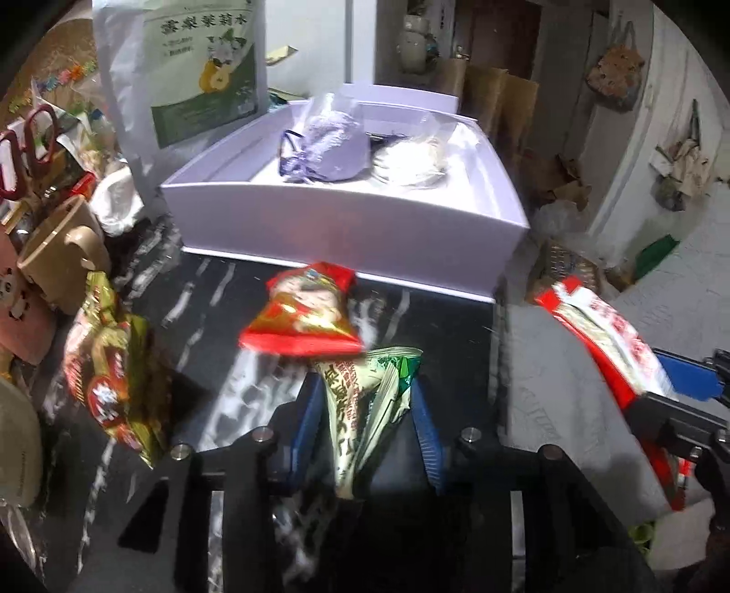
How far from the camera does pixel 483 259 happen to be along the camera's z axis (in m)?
0.137

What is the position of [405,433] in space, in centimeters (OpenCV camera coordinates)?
(1.9, 5.6, 11.5)

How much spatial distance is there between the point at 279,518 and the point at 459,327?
0.132 meters

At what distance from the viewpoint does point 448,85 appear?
43.2 cm

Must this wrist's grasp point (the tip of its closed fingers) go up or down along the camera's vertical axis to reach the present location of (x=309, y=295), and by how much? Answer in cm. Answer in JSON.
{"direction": "up", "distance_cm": 4.0}

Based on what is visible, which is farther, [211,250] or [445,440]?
[211,250]

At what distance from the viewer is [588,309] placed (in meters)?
0.089

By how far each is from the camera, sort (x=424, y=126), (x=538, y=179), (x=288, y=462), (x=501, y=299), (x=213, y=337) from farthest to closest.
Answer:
(x=538, y=179) → (x=424, y=126) → (x=501, y=299) → (x=213, y=337) → (x=288, y=462)

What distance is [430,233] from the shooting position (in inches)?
5.22

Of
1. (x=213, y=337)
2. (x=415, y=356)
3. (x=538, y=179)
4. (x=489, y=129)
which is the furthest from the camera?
(x=538, y=179)

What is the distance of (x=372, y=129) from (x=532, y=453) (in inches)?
13.03

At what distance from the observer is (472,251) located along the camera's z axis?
135 millimetres

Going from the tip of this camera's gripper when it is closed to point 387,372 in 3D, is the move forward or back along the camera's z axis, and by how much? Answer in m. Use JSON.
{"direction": "back", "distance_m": 0.022}

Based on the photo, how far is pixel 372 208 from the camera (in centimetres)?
12.8

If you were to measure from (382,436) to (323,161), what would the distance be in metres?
0.208

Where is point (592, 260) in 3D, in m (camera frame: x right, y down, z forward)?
(1.075, -0.225, 0.974)

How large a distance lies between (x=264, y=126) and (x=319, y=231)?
18.6cm

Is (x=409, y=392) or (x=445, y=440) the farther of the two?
(x=409, y=392)

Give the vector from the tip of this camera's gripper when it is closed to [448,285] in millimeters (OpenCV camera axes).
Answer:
(50, -48, 29)

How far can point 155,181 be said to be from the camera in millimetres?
188

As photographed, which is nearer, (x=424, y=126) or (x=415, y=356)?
(x=415, y=356)

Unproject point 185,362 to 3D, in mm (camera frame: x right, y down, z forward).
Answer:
(-98, 30, 130)

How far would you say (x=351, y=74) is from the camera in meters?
0.386

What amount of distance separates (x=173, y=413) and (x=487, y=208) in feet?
0.764

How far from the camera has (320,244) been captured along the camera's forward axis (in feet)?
0.501

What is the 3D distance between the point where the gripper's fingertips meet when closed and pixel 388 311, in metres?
0.044

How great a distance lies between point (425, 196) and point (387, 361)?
167 millimetres
